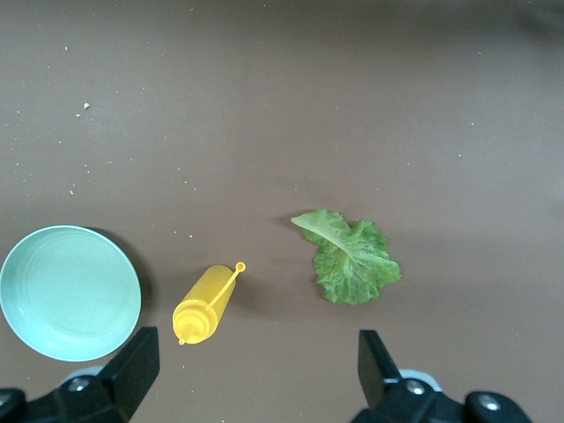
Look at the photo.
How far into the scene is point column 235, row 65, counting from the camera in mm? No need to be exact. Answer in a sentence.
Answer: That's 458 millimetres.
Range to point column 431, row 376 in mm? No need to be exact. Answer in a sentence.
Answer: It's roughly 514 millimetres from the lens.
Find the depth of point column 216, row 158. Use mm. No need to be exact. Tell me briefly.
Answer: 473 millimetres or so.
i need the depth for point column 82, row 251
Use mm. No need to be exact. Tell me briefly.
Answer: About 483 millimetres.
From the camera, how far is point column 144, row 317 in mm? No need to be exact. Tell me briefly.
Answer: Somewhere near 503 millimetres.
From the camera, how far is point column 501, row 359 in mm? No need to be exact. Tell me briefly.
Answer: Roughly 511 millimetres.
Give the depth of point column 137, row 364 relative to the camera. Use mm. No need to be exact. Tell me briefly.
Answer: About 128 millimetres from the camera.
